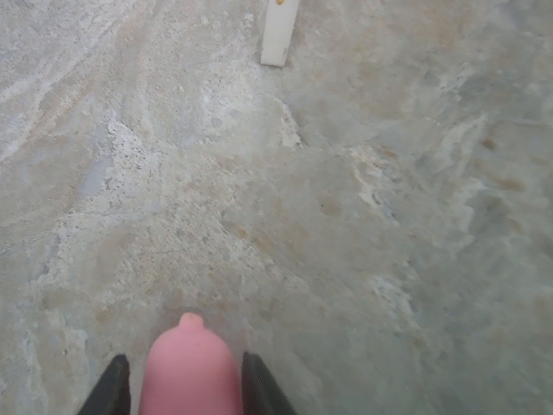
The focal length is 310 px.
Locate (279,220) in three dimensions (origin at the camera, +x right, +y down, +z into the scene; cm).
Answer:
(-0.1, 0.5, 13.2)

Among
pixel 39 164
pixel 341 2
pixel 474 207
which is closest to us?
pixel 39 164

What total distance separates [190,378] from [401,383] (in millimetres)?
71

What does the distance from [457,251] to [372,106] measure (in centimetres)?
6.4

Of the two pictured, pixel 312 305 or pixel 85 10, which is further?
pixel 85 10

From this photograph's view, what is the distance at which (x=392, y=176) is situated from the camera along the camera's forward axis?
0.147 meters

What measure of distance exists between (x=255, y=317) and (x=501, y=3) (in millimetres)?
187

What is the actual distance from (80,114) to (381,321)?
15.1 centimetres

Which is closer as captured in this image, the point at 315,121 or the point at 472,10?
the point at 315,121

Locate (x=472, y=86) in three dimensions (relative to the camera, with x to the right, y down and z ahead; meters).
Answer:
(0.082, -0.051, 0.168)

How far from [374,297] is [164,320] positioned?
0.251ft

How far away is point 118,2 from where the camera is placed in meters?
0.157

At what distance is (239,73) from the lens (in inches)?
6.01

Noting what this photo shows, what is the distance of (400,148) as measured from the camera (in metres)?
0.152

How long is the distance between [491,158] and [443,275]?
0.174 feet

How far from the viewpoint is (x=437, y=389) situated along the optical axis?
0.123m

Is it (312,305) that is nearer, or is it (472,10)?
(312,305)

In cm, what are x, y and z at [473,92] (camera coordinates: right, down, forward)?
(8.2, -4.8, 16.7)

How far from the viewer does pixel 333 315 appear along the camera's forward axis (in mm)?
124

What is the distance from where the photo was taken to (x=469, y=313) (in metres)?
0.133

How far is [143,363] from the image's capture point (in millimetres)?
106

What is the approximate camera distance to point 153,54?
0.149m

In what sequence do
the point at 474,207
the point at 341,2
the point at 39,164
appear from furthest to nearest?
the point at 341,2
the point at 474,207
the point at 39,164
